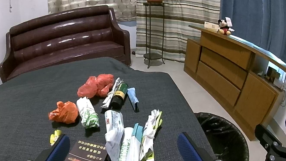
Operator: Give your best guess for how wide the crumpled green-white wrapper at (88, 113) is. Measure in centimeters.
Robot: around 2.9 cm
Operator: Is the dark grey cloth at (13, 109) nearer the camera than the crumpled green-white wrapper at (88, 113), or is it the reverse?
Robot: the crumpled green-white wrapper
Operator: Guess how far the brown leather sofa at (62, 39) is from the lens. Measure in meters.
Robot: around 1.731 m
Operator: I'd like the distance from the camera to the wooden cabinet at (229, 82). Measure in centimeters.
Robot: around 91.5 cm
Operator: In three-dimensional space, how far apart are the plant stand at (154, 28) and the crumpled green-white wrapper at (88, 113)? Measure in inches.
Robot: around 79.0 in
